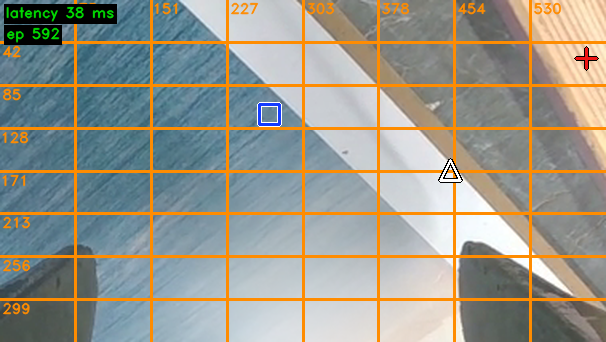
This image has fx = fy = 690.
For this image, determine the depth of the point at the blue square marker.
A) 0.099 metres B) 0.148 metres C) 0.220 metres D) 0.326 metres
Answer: B
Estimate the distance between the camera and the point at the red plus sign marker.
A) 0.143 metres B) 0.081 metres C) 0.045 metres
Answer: A
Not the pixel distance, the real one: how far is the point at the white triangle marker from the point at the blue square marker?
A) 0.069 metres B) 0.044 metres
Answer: B
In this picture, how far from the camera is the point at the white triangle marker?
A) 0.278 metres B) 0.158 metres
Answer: B
